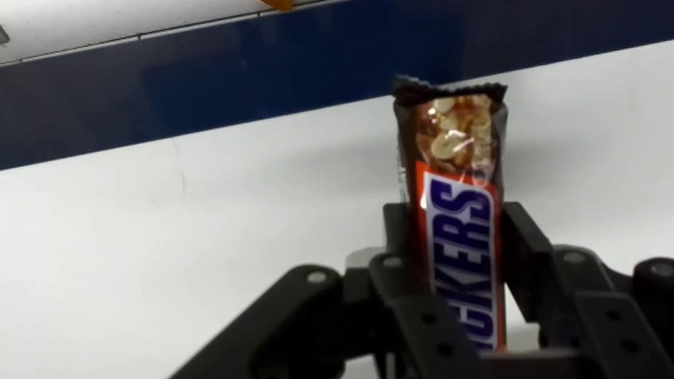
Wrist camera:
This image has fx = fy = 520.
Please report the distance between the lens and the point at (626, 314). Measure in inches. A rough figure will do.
About 4 in

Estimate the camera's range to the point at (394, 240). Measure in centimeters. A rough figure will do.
About 14 cm

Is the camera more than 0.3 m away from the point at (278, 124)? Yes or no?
No

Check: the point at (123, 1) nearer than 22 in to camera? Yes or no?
No

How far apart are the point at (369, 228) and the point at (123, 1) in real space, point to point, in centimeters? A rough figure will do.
About 75 cm

